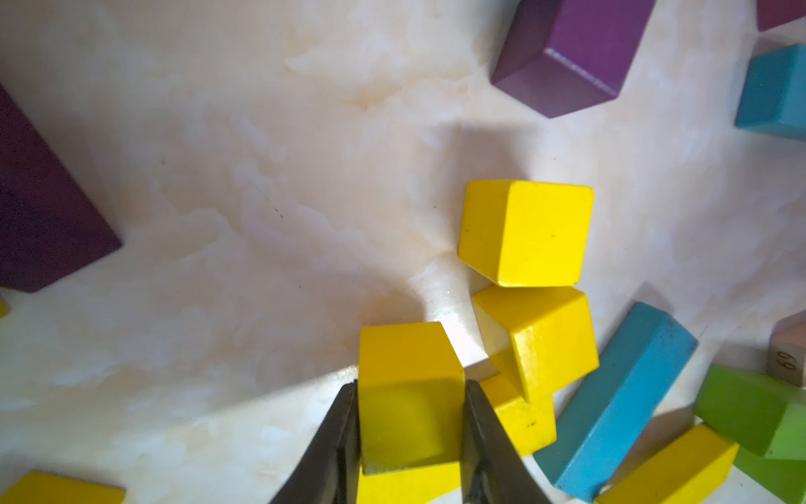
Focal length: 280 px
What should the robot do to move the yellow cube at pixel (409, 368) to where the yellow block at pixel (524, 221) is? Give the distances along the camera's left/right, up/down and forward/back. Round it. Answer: Right 3 cm; up 4 cm; back 0 cm
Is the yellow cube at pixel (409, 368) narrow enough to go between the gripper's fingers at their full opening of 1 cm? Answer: No
